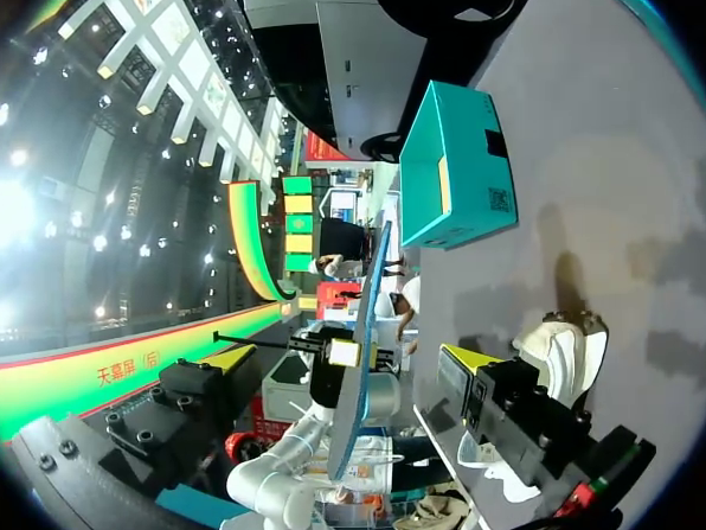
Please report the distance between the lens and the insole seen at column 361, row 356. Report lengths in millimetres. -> 207
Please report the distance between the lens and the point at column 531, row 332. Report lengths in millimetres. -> 211
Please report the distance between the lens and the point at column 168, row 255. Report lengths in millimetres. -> 4999
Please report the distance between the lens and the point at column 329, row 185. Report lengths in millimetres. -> 7373
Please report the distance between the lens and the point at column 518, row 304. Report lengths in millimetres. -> 368
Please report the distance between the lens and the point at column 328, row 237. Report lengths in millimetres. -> 6260
